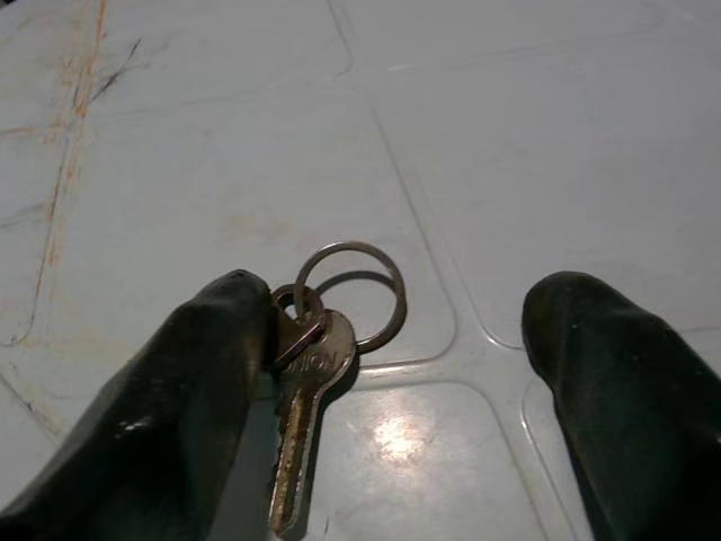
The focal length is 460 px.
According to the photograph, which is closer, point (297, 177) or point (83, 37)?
point (297, 177)

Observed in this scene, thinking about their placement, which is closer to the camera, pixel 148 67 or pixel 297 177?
pixel 297 177

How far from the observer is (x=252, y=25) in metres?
0.190

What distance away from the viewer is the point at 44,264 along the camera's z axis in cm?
13.0

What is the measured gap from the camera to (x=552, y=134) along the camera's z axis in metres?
0.136

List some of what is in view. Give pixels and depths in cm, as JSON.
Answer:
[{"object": "white desk", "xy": [541, 135], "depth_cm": 13.6}, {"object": "keys", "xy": [310, 373], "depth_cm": 9.6}]

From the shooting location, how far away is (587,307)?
3.29 inches

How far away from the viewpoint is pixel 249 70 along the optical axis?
172 millimetres

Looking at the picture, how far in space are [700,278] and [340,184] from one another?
9.3 cm

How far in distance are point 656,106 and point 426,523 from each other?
0.446ft

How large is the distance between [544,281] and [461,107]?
2.81 inches

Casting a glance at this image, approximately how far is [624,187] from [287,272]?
0.305 feet

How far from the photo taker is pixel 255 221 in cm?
12.9

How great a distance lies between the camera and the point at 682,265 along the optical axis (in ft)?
0.349

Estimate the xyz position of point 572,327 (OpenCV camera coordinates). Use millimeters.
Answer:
(40, 12, 84)

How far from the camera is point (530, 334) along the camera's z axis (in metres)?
0.097

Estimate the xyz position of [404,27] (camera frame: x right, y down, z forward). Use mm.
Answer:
(18, -90, 175)

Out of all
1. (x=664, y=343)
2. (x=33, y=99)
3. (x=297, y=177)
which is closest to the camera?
(x=664, y=343)
